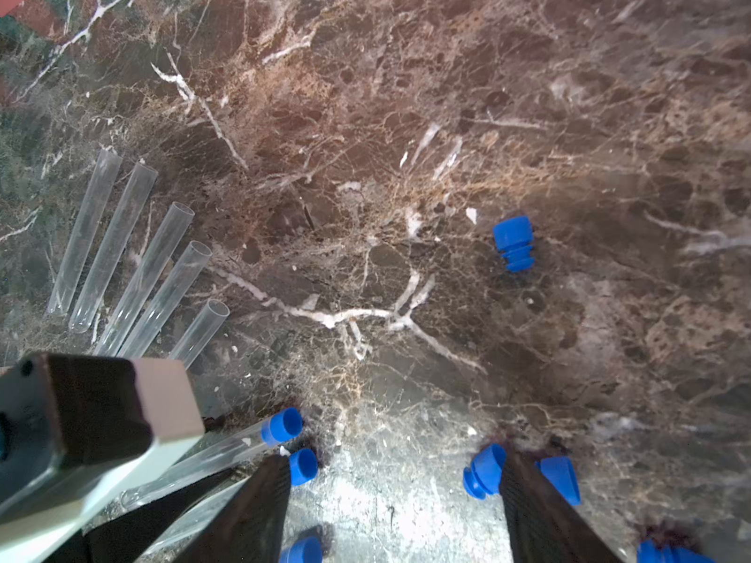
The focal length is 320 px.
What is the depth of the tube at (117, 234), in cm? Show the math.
Actual size: about 15.6 cm
Endpoints: (74, 332), (147, 167)
Size in the image = sqrt((147 - 74)^2 + (332 - 167)^2) = 180 px
Distance from the camera = focal length * actual size / size in the image = 320 * 15.6 / 180 = 27.7 cm
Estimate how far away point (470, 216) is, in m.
0.157
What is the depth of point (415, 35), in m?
0.179
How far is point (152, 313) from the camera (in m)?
0.242
